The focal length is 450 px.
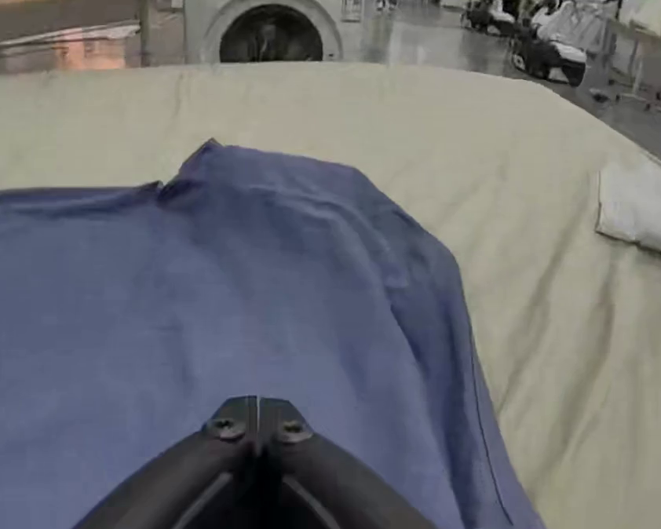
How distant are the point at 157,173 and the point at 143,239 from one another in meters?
0.123

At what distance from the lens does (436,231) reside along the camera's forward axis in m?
0.426

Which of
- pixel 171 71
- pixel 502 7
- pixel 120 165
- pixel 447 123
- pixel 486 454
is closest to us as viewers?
pixel 486 454

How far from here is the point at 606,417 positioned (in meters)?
0.274

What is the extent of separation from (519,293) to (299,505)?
33.2 cm

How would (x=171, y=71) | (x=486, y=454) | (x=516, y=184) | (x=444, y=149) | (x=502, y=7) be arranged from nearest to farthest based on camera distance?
1. (x=486, y=454)
2. (x=516, y=184)
3. (x=444, y=149)
4. (x=171, y=71)
5. (x=502, y=7)

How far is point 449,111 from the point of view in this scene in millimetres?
711

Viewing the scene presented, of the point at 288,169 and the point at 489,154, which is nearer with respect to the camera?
the point at 288,169

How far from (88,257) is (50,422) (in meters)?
0.159

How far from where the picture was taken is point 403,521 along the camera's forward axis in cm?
7.6

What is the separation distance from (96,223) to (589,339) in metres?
0.445

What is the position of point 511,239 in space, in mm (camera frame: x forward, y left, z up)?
(430, -183, 21)

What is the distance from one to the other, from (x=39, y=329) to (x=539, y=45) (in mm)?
4412

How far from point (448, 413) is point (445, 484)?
0.158ft

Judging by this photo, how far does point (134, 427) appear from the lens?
0.790 ft

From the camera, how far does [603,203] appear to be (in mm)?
495

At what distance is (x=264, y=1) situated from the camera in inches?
48.59

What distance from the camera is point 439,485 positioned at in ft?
0.757

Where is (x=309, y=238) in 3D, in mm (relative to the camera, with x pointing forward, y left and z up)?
(362, 17, 21)

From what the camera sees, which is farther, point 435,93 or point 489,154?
point 435,93

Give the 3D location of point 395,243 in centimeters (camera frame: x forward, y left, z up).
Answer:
(38.4, -5.6, 1.7)

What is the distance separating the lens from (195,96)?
0.659m

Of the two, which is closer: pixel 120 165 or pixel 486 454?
pixel 486 454
